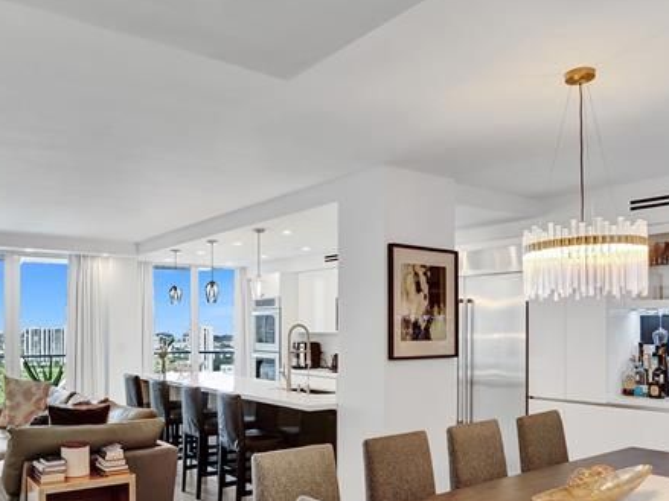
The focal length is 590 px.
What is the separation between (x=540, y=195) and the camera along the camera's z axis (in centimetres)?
554

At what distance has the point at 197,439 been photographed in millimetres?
5174

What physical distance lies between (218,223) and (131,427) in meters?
2.77

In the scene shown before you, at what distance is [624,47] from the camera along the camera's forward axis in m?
2.73

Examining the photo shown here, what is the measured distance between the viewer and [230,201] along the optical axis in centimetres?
544

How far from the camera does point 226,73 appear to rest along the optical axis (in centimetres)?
279

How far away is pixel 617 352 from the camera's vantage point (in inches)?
201

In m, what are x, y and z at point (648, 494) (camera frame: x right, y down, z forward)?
(1.34, 1.06, 2.57)

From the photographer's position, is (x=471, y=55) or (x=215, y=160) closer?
(x=471, y=55)

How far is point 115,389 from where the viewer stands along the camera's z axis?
297 inches

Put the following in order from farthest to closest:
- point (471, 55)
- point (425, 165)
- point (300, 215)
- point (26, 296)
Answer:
point (26, 296) → point (300, 215) → point (425, 165) → point (471, 55)

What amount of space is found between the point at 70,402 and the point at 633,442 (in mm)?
4971

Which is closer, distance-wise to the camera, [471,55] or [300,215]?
[471,55]

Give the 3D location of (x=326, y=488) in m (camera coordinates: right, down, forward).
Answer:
(-0.04, 1.02, 2.41)

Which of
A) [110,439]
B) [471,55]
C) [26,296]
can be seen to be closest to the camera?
[471,55]

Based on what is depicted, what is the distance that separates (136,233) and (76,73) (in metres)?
4.68

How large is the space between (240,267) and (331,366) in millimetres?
2213

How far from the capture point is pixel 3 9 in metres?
2.17

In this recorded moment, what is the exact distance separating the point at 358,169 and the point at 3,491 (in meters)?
3.42

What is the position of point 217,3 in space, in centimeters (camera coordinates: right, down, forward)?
(-42, -85, 216)

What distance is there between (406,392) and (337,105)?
2.13 meters

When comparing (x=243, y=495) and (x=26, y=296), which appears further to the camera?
(x=26, y=296)

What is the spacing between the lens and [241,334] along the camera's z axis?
9.38 meters
